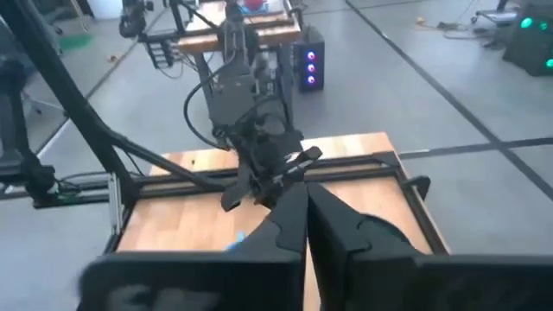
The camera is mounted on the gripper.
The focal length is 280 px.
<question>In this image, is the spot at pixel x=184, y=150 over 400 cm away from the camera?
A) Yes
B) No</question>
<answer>B)</answer>
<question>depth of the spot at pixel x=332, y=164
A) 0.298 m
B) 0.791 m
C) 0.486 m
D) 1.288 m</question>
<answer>B)</answer>
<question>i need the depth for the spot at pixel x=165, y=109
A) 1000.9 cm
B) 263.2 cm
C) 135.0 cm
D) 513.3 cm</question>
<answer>B)</answer>
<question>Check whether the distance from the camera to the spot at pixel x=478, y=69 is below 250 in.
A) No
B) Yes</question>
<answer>B)</answer>
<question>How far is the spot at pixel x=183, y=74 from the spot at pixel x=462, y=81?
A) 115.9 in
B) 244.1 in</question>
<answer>A)</answer>
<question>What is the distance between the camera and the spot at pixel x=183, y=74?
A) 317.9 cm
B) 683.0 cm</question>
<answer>A)</answer>
